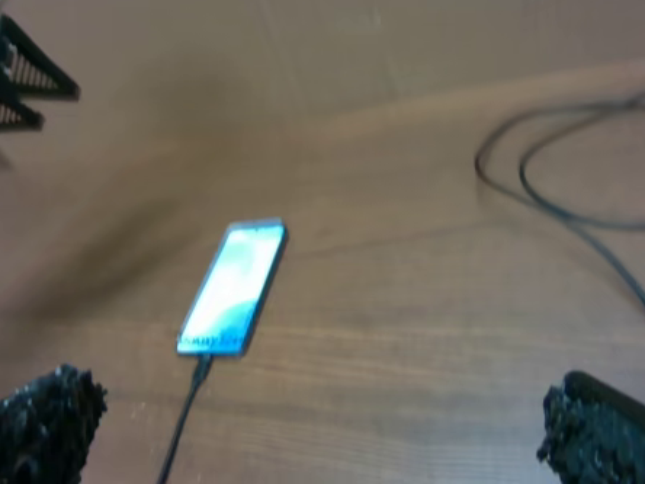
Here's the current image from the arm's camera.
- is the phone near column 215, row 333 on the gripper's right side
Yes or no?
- No.
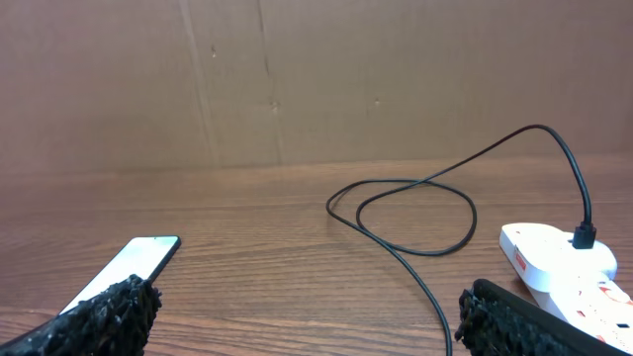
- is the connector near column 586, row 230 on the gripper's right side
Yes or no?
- Yes.
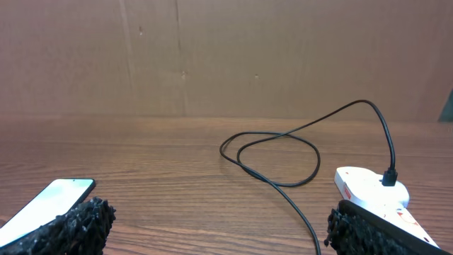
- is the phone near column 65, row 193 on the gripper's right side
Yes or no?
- No.
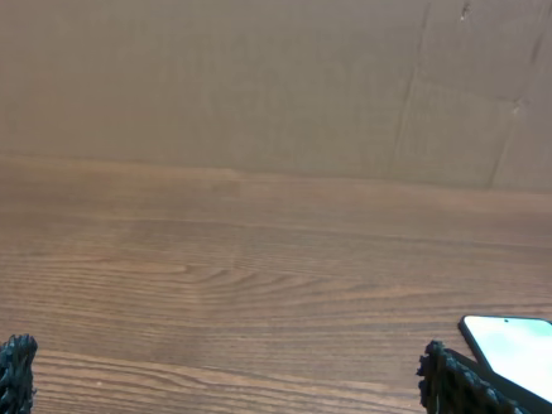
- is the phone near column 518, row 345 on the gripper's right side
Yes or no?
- Yes.
